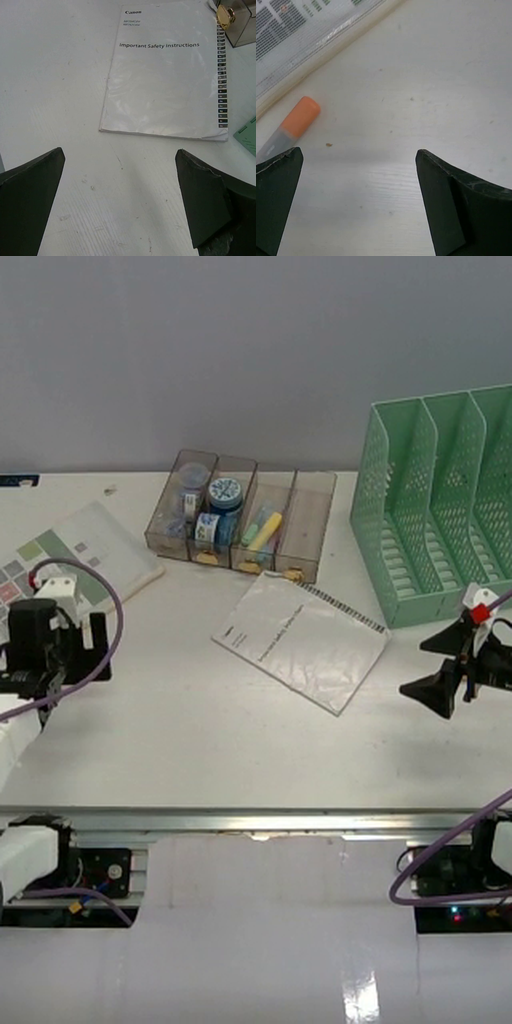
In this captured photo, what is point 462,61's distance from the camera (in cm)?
24.2

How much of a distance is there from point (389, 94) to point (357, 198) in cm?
12.3

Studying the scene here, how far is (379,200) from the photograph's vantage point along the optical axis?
237mm

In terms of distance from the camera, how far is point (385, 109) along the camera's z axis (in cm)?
23.6

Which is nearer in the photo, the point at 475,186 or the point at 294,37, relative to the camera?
the point at 475,186

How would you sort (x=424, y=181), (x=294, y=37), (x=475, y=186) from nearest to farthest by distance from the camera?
(x=475, y=186)
(x=424, y=181)
(x=294, y=37)

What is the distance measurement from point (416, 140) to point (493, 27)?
6.02 inches

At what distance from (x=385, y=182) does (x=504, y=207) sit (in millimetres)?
187

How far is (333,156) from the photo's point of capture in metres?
0.231

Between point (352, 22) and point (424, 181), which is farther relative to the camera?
point (352, 22)

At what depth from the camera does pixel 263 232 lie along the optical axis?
0.092m

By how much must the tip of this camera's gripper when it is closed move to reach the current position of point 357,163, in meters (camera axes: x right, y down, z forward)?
(-0.011, 0.022, 0.086)

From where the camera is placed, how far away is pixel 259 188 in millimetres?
89

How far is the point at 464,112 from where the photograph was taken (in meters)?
0.244

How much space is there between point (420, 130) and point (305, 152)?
132 millimetres

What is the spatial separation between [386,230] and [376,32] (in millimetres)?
224

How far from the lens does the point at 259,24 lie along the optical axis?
0.218 meters

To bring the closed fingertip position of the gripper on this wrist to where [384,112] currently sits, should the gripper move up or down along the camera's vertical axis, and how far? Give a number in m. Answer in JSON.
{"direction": "up", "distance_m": 0.036}

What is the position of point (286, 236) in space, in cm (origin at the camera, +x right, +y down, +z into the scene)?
(-11.2, 12.5, 22.8)

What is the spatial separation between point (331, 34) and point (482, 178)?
0.234 metres

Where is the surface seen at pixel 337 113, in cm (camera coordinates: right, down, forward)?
(-5.2, -1.6, 23.0)

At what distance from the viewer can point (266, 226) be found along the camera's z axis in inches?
3.75

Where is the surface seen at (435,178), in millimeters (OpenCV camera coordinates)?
(27, 26, 111)

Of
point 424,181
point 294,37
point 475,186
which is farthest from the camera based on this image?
point 294,37

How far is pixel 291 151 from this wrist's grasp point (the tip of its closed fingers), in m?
0.045

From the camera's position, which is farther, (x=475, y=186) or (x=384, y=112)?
(x=384, y=112)

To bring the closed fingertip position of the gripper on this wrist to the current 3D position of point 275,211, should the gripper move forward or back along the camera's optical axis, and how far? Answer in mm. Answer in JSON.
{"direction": "back", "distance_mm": 44}
